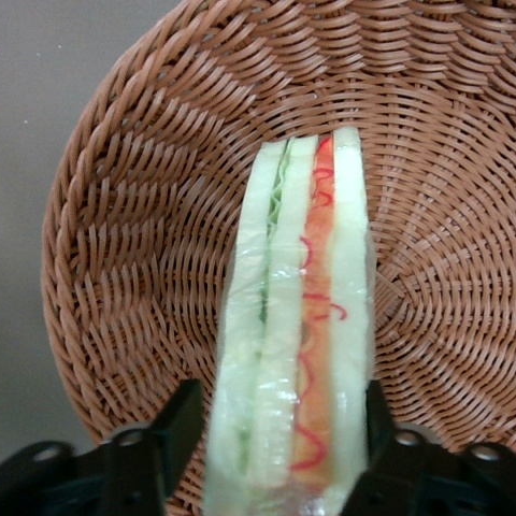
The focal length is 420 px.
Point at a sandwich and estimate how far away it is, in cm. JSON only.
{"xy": [296, 280], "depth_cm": 14.5}
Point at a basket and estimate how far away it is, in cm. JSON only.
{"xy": [504, 215], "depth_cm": 20.4}
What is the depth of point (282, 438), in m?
0.123
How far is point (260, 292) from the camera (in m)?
0.144
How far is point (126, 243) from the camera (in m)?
0.205
